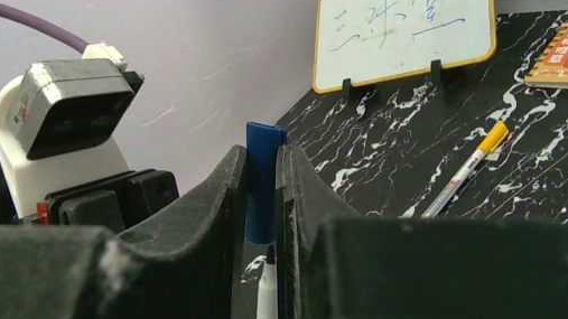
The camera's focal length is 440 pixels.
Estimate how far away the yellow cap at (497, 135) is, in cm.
47.9
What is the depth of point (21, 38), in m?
0.633
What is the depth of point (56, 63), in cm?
18.7
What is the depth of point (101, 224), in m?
0.189
